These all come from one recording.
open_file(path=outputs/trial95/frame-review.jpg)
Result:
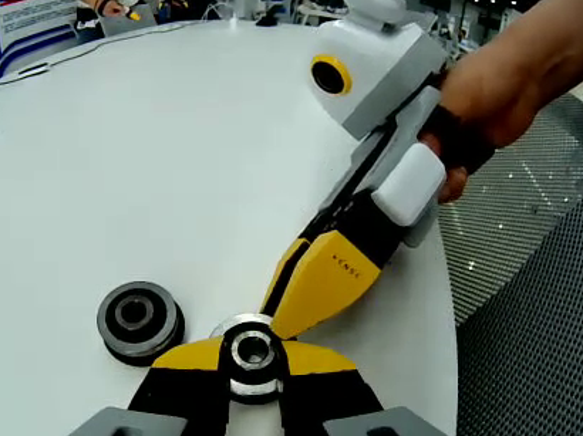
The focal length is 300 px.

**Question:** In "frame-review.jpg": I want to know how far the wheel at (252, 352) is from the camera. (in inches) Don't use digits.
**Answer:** five inches

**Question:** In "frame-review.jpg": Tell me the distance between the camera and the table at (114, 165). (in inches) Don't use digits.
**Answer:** ten inches

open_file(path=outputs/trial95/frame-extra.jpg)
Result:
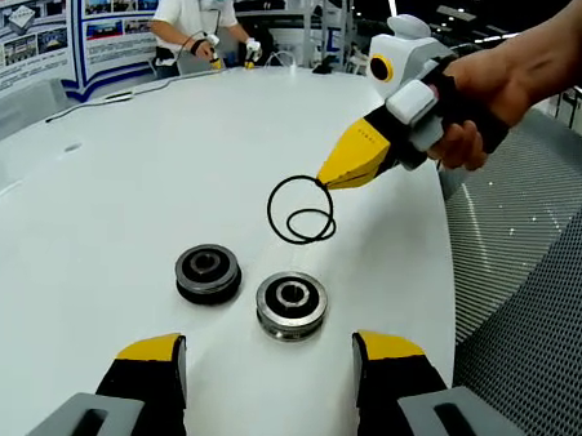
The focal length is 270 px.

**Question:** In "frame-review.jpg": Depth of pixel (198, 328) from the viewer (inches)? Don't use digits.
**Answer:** six inches

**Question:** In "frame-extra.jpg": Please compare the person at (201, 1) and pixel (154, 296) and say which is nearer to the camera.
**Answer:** pixel (154, 296)

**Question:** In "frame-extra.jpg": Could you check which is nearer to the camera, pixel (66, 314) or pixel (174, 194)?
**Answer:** pixel (66, 314)

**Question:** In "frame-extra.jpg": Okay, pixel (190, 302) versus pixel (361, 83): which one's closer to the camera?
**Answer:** pixel (190, 302)

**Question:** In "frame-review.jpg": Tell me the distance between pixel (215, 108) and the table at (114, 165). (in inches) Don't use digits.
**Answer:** six inches

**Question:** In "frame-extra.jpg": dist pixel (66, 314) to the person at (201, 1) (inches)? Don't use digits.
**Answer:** sixty-seven inches

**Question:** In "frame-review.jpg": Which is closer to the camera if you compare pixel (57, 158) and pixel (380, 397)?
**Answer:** pixel (380, 397)

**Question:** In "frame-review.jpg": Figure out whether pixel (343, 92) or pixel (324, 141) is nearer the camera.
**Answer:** pixel (343, 92)

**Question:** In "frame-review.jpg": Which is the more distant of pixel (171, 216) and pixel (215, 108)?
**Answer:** pixel (215, 108)

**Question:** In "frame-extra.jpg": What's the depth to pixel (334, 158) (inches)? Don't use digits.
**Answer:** six inches

